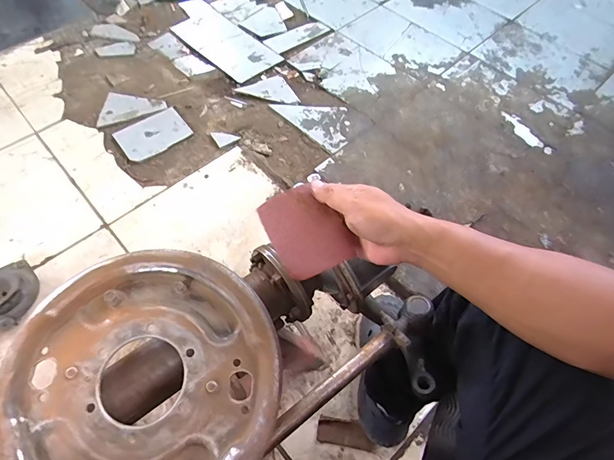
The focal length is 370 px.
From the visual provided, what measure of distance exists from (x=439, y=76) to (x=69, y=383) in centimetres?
124.5

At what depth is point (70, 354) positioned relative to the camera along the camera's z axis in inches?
16.81

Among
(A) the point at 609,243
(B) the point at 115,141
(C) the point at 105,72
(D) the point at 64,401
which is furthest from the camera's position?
(C) the point at 105,72

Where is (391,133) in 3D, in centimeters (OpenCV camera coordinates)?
(24.5, -27.8, 108.1)

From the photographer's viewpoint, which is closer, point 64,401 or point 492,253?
point 492,253

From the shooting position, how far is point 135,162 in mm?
1014

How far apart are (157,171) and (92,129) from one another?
24.4 centimetres

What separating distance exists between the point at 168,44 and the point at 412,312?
122.2cm

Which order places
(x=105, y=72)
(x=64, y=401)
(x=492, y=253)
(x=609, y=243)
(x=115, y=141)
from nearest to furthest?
(x=492, y=253)
(x=64, y=401)
(x=609, y=243)
(x=115, y=141)
(x=105, y=72)

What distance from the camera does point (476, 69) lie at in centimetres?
123.1

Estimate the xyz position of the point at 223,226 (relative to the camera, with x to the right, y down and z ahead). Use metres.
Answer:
(-0.206, -0.008, 0.923)

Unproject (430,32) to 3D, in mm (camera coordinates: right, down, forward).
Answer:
(438, -699, 1329)

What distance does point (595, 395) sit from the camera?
35.9 centimetres

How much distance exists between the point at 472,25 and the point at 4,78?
1536 mm

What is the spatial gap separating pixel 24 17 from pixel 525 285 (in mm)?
1678

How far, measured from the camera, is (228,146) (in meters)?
1.06

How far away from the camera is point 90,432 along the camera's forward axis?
0.40 m

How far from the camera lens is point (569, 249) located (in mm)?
914

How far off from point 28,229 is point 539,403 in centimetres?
105.2

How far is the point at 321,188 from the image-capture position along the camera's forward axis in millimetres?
408

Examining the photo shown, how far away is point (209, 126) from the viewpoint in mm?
1094

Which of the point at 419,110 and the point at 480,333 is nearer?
the point at 480,333

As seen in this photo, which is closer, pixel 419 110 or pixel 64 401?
pixel 64 401
